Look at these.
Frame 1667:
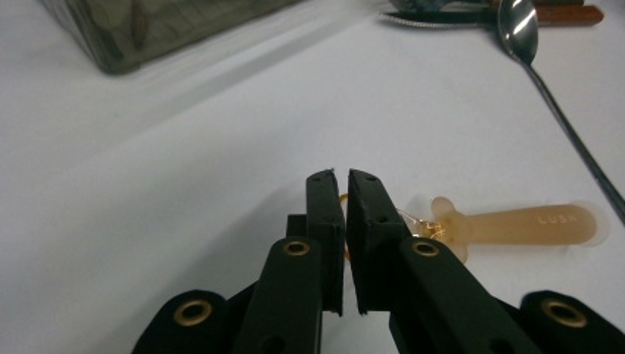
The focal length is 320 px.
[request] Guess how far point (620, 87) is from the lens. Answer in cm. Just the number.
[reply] 23.0
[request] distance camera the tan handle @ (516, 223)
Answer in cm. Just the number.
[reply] 14.0
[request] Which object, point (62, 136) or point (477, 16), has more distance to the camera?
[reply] point (477, 16)
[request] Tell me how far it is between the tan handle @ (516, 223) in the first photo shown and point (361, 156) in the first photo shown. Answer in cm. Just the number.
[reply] 7.4
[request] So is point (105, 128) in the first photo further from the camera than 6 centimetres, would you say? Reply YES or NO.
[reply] YES.
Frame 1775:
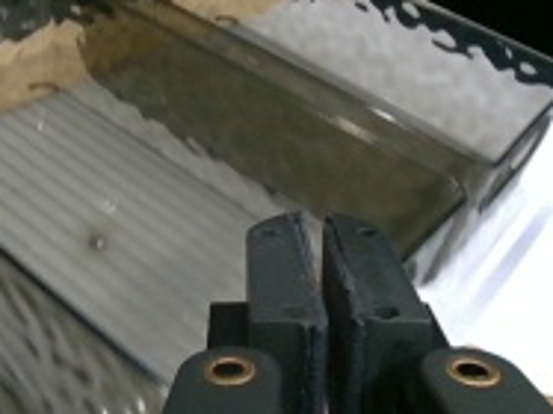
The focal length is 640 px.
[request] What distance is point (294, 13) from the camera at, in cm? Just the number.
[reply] 47.4
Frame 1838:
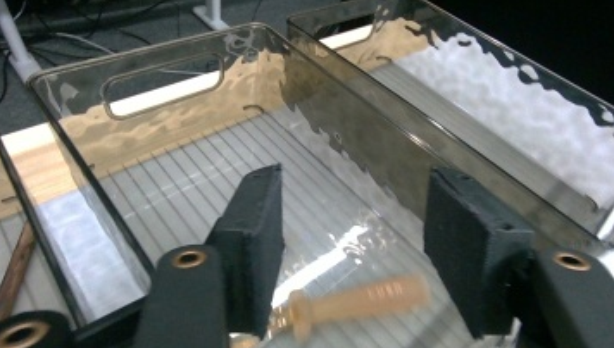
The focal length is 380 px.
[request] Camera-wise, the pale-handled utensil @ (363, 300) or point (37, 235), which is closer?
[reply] point (37, 235)
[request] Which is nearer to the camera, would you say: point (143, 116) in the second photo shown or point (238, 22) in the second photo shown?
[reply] point (143, 116) in the second photo shown
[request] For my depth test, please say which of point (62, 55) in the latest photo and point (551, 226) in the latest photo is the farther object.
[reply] point (62, 55) in the latest photo
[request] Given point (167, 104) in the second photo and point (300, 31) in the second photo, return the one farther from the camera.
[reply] point (300, 31) in the second photo
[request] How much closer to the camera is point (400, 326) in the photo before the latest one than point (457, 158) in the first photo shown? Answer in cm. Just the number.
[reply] 8.8
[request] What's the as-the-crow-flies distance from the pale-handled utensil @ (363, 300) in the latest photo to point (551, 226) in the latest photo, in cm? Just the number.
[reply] 10.8
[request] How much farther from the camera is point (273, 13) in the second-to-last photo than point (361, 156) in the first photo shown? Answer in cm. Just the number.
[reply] 33.2
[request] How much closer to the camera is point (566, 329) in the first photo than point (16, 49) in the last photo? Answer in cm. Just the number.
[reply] 119.5
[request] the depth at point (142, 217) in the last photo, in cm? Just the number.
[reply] 23.7
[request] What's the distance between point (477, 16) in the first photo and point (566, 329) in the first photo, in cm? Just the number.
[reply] 23.5
